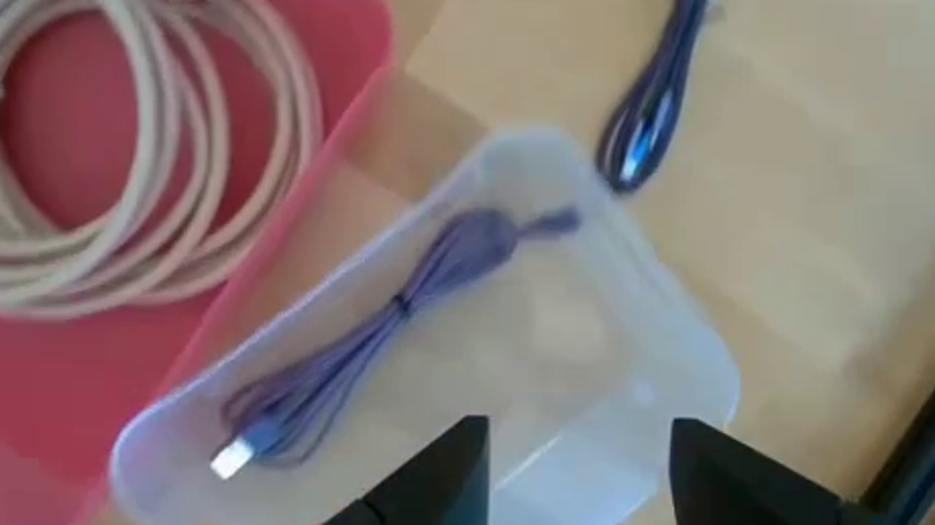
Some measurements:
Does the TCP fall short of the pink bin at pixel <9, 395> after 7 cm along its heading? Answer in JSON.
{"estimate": true}
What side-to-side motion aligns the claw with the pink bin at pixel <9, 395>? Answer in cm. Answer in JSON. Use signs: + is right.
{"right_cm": -23.7}
